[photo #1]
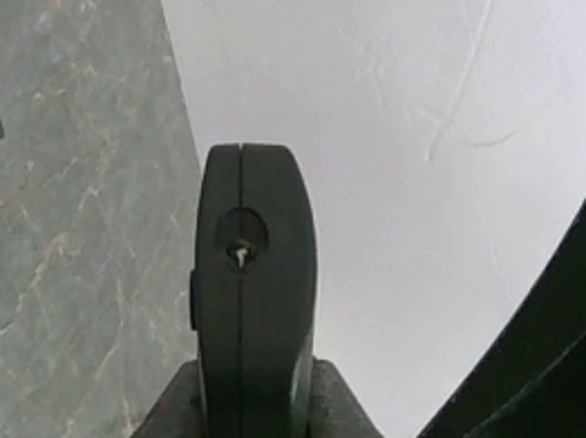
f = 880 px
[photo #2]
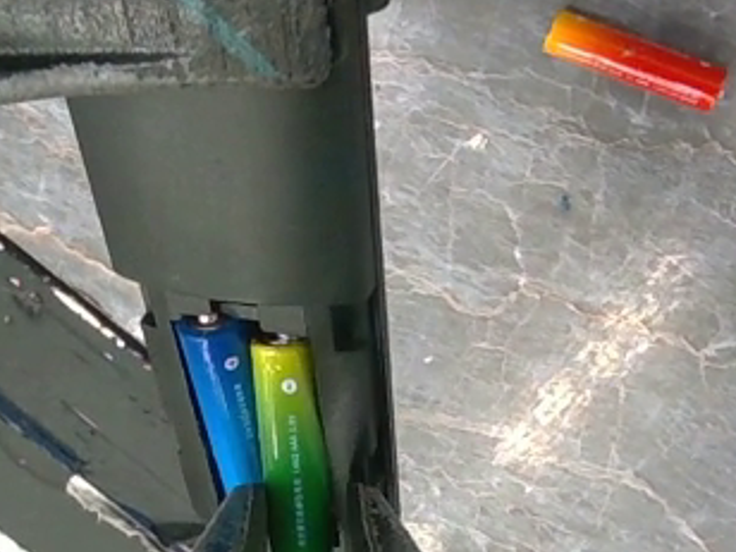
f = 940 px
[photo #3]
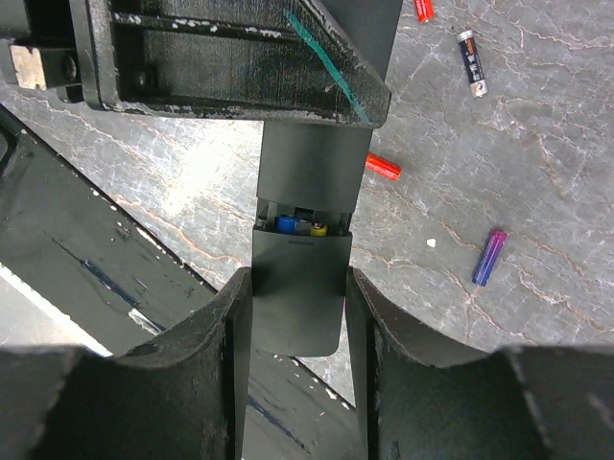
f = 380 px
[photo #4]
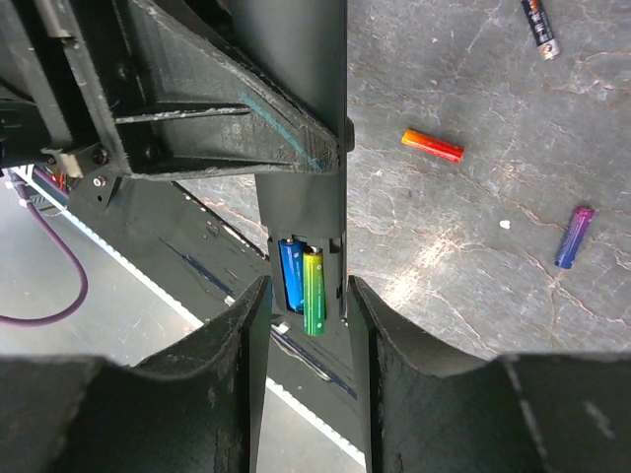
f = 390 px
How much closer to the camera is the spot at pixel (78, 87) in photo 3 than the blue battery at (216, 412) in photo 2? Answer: 3.2cm
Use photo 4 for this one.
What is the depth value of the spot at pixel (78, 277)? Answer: 46.7cm
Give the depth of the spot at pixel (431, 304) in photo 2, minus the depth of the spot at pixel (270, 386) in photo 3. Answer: -5.5cm
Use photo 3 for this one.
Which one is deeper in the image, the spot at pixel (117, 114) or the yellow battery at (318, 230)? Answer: The spot at pixel (117, 114)
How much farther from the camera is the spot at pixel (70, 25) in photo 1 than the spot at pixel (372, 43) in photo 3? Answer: 38.4cm
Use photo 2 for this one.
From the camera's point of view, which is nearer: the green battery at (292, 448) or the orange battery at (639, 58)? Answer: The green battery
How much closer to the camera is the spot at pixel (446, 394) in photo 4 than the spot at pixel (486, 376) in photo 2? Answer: 23.2cm
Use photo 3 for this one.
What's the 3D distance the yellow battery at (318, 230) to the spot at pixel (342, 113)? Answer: 4.5cm
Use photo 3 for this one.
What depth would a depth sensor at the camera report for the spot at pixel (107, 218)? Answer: 31.2cm
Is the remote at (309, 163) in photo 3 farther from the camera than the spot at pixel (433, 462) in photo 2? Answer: No
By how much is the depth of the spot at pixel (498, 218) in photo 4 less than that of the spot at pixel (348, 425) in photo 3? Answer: 5.6cm
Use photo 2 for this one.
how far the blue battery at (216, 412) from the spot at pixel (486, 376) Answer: 15.2cm
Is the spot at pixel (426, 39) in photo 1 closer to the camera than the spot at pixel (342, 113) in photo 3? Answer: No
